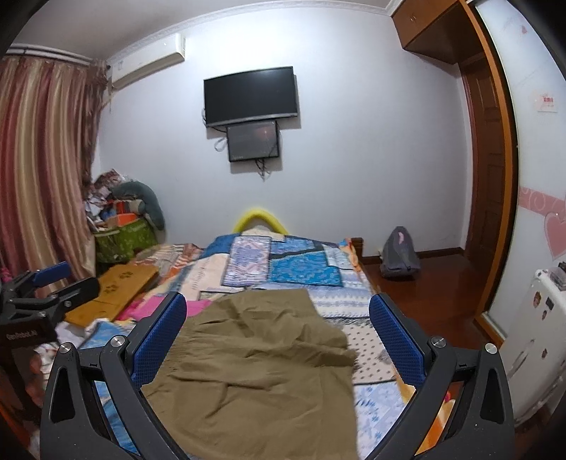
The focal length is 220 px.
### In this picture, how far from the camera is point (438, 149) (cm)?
Depth: 147.9 cm.

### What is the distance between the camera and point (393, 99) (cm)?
The depth is 139.4 cm.

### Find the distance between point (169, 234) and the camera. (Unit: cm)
Approximately 188.6 cm.

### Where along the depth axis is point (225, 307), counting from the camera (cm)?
Roughly 52.7 cm.

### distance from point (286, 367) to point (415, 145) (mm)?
1940 mm or so.

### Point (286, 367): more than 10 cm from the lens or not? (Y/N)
Y

